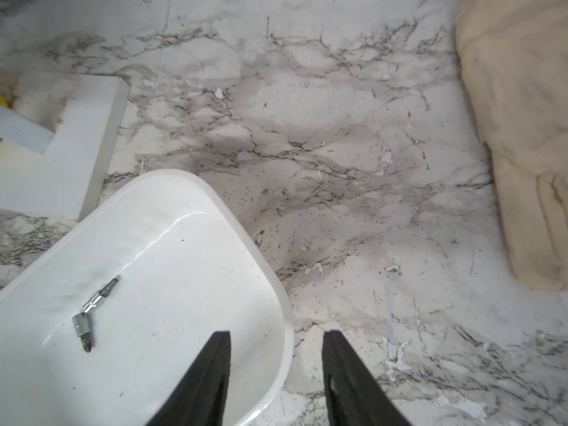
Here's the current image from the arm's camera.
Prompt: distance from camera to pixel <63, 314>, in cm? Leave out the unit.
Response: 21

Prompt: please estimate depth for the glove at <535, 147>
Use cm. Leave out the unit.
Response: 20

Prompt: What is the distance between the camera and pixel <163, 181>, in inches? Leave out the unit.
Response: 7

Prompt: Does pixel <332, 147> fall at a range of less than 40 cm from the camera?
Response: yes

